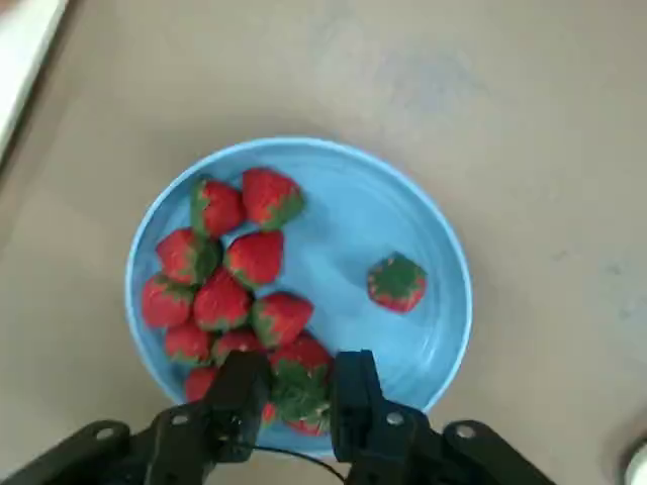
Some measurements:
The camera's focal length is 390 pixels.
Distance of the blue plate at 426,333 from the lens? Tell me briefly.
24.0 centimetres.
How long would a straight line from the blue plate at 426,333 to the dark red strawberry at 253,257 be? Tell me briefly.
~11.5 centimetres
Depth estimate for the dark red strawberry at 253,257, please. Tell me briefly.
Around 21.0 centimetres.
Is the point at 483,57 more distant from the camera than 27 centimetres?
No
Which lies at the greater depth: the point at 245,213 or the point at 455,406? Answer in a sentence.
The point at 455,406 lies farther out.
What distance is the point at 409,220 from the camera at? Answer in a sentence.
The depth is 22.0 centimetres.
